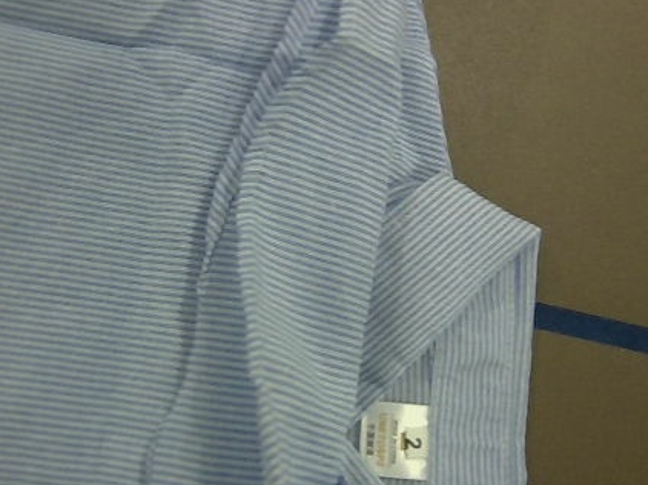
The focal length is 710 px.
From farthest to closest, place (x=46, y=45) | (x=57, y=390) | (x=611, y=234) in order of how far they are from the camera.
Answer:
(x=611, y=234)
(x=46, y=45)
(x=57, y=390)

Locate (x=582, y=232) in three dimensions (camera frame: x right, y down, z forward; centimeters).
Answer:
(9.8, -0.4, 27.2)

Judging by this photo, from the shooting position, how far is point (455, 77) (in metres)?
0.274

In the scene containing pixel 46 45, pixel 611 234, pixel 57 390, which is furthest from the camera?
pixel 611 234

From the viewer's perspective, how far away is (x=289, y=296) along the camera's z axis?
23.9cm

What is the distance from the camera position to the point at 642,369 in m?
0.267

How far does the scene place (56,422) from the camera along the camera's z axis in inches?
8.62

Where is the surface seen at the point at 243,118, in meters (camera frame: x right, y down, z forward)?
(-0.028, -0.043, 0.252)

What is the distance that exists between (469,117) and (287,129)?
0.072 metres

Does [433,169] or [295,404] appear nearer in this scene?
[295,404]

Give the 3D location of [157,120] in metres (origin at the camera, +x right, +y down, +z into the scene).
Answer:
(-0.058, -0.042, 0.248)

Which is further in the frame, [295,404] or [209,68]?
[209,68]

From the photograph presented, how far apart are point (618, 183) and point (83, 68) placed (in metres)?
0.202

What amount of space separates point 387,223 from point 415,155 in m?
0.033

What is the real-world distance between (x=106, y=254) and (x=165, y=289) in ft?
0.074

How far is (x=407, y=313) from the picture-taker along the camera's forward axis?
0.243 meters

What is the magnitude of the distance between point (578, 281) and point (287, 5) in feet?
0.487

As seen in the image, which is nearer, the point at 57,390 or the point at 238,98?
the point at 57,390

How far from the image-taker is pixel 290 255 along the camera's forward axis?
24.3 cm

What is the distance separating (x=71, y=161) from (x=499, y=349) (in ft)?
0.533

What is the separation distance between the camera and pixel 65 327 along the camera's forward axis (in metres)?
0.227

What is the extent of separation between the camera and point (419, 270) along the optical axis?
0.801 feet

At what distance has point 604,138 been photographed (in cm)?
28.1
